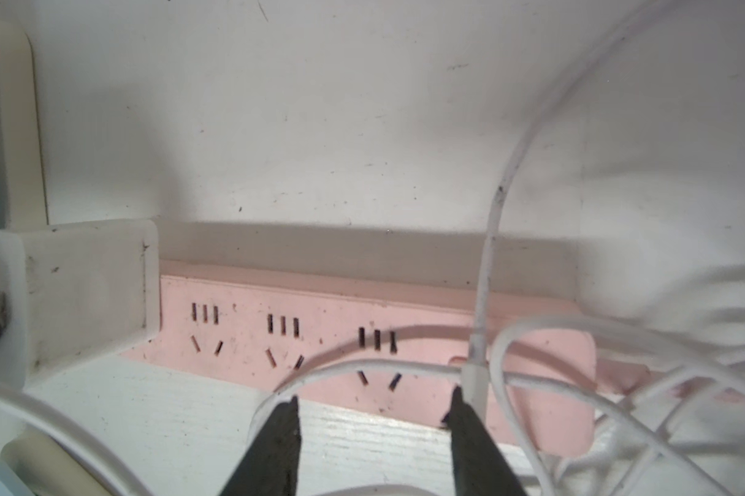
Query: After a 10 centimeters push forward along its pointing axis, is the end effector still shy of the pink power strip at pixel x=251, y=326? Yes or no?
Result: No
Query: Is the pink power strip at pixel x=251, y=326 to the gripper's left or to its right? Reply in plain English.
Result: In this image, the pink power strip at pixel x=251, y=326 sits on the gripper's left.
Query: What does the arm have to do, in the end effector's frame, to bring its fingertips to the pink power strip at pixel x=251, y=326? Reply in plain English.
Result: The hand-frame displacement from the fingertips to the pink power strip at pixel x=251, y=326 is 5.2 centimeters left, 4.1 centimeters down and 7.4 centimeters forward.
